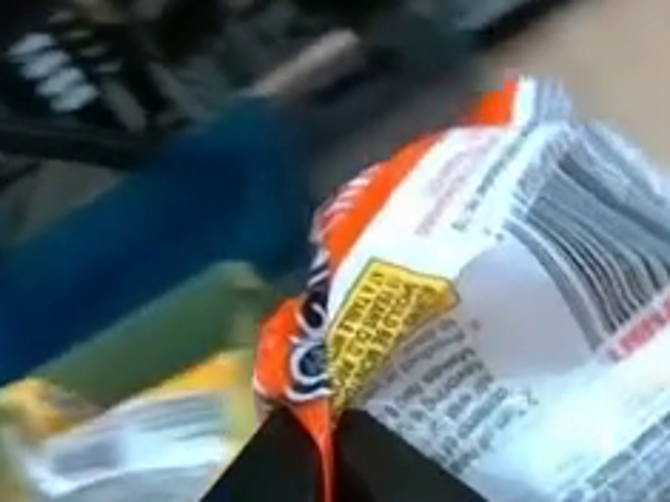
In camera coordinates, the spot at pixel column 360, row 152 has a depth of 23 in.
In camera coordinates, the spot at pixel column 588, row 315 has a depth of 4 in.
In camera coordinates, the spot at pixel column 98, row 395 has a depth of 20 in.
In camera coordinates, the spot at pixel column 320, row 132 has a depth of 23 in.
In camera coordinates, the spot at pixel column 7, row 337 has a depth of 26 in.
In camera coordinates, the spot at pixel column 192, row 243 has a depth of 26 in.
